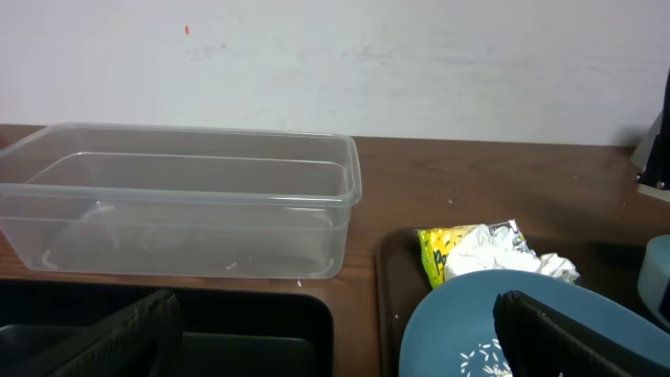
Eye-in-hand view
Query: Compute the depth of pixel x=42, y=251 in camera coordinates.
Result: 301 mm
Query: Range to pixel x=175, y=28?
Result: 521 mm
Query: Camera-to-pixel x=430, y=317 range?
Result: 246 mm
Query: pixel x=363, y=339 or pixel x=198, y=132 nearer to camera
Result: Pixel x=363, y=339
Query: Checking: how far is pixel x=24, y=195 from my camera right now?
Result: 253 mm
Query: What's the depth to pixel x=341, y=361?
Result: 254 mm
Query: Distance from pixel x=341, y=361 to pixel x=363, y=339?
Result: 26 mm
